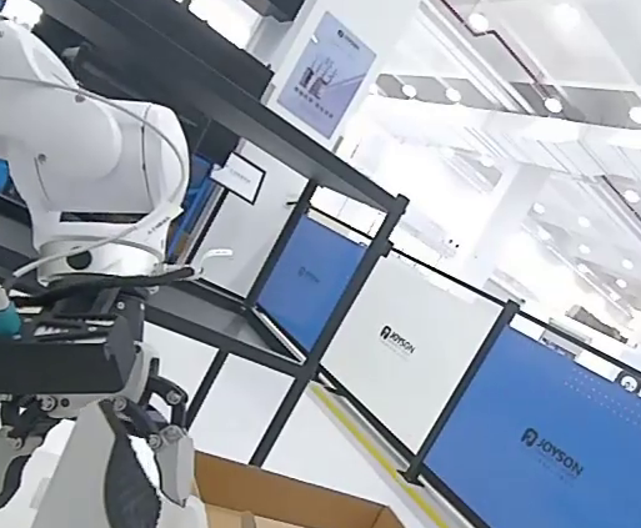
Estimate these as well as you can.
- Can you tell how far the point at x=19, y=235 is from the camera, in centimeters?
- Depth: 95.1 cm.
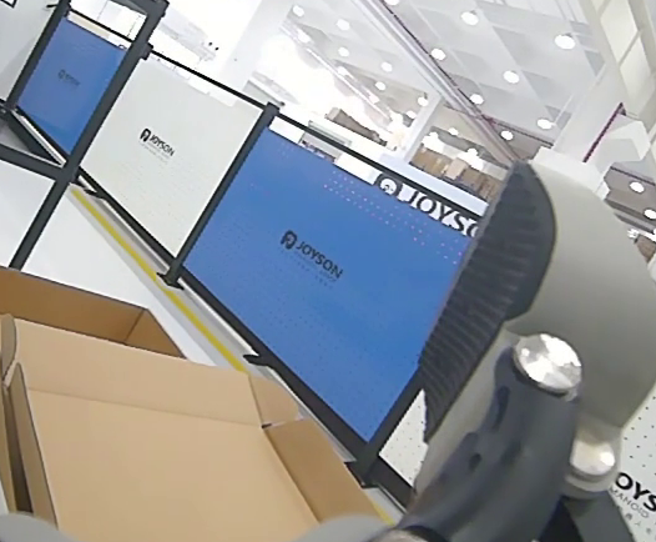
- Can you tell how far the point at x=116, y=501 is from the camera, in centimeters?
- Depth: 41.8 cm.
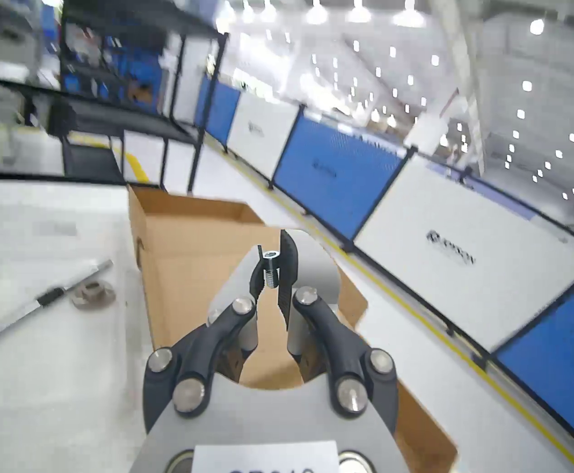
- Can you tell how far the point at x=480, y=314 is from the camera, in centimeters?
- Depth: 147.6 cm.
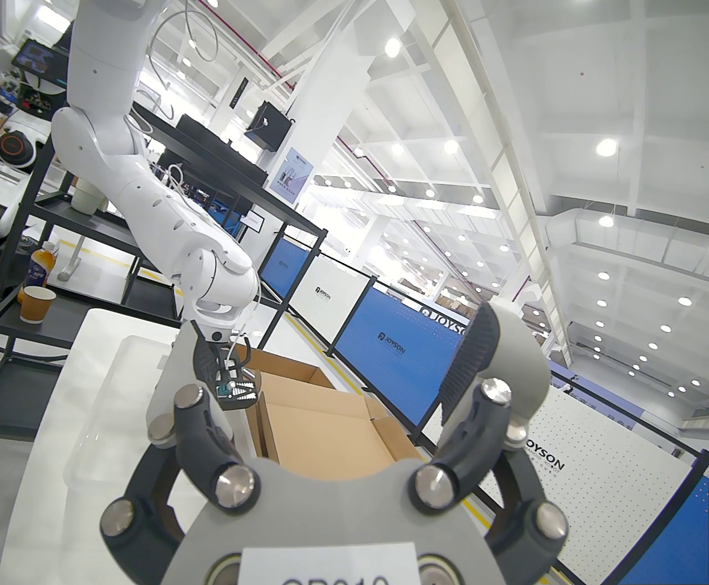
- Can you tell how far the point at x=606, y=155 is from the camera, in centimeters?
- Depth: 306.9 cm.
